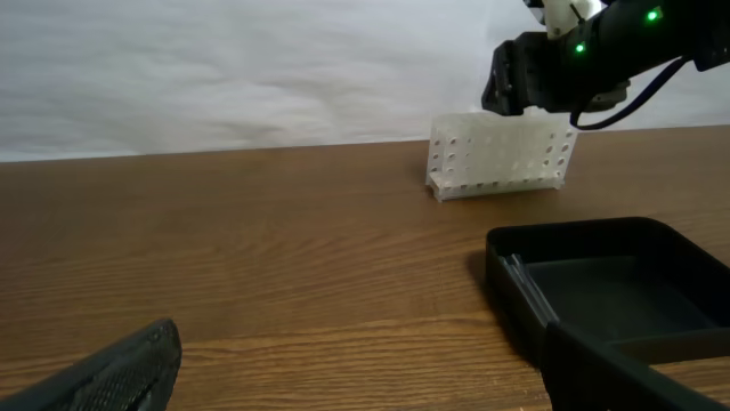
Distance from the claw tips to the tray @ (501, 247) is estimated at 0.30m.
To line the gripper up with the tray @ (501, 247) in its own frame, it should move 0.12m to the right and 0.12m down.
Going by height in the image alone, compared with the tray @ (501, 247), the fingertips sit lower.
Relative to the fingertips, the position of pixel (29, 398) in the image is lower.
